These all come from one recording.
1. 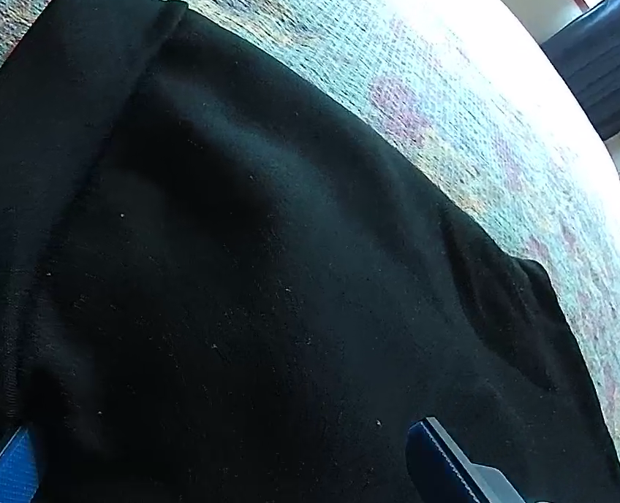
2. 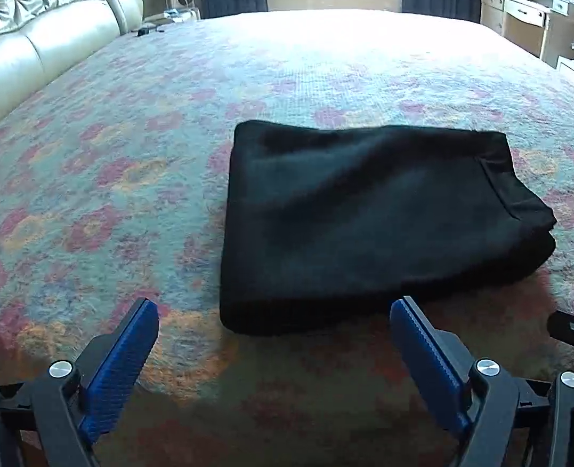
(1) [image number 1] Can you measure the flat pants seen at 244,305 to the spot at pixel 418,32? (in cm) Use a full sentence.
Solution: The straight-line distance between the flat pants seen at 244,305 and the spot at pixel 418,32 is 39.0 centimetres.
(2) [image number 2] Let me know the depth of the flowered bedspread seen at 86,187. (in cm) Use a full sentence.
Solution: The flowered bedspread seen at 86,187 sits 38.7 centimetres from the camera.
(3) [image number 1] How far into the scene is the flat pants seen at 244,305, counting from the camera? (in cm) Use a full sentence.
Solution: The depth of the flat pants seen at 244,305 is 12.1 centimetres.
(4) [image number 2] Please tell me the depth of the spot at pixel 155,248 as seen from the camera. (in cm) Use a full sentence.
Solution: The image puts the spot at pixel 155,248 at a depth of 30.3 centimetres.
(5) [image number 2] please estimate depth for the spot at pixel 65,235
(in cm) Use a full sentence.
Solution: Looking through the camera, the spot at pixel 65,235 is about 32.1 centimetres away.
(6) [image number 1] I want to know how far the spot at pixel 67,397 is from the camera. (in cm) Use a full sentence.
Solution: The z-distance from the camera to the spot at pixel 67,397 is 8.9 centimetres.
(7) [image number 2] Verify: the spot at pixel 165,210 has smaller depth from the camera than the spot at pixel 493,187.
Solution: No
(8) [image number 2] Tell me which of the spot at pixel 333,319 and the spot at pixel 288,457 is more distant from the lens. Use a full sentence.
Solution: Seen from the camera, of the spot at pixel 333,319 and the spot at pixel 288,457 the further one is the spot at pixel 333,319.
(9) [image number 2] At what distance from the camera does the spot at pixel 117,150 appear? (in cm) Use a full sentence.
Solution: The range from the camera to the spot at pixel 117,150 is 45.4 centimetres.
